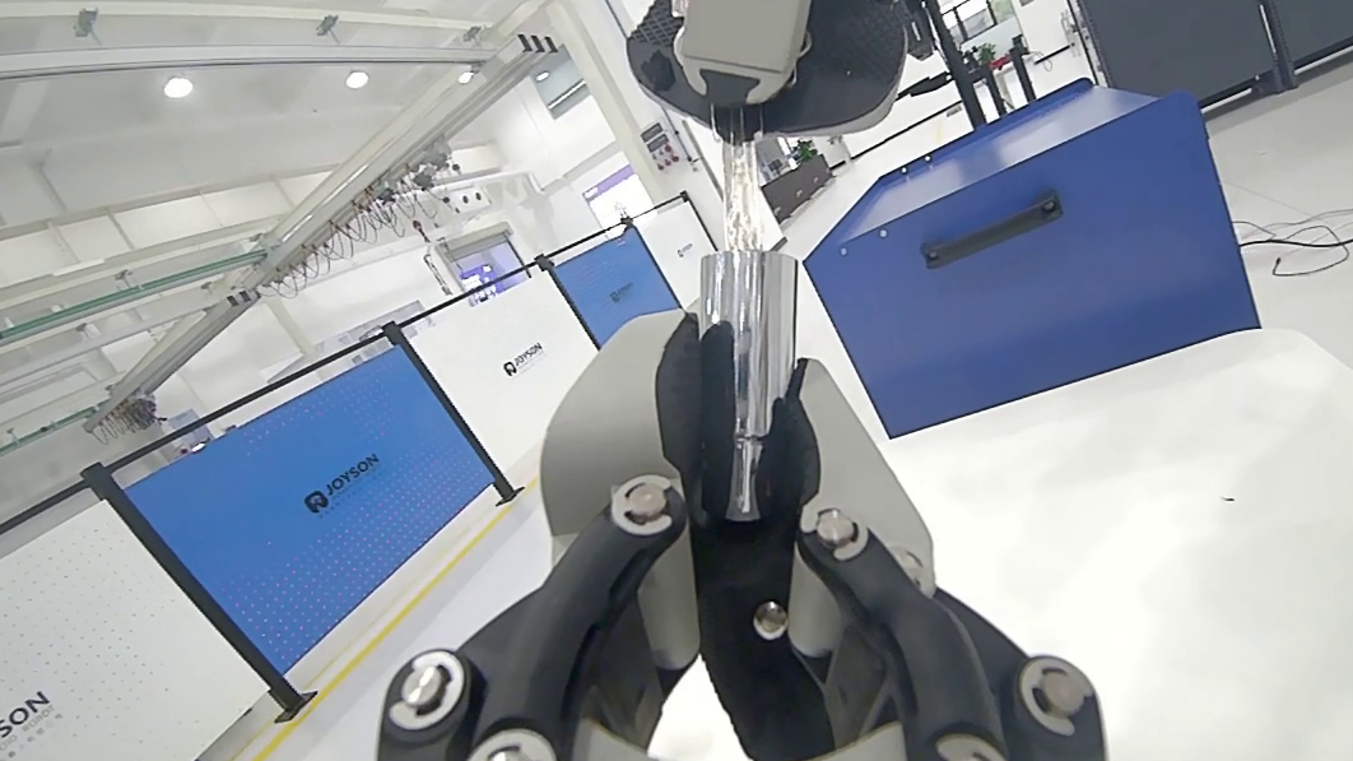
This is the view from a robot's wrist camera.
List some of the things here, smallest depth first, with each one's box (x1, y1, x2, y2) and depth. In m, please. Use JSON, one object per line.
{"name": "blue metal box", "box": [806, 80, 1259, 435], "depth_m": 0.599}
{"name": "blue barrier panel", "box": [129, 351, 490, 669], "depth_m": 2.558}
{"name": "white barrier panel", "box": [413, 273, 596, 470], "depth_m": 3.932}
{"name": "blue barrier panel", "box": [554, 227, 680, 345], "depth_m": 5.257}
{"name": "white barrier panel", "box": [636, 201, 715, 310], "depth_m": 6.295}

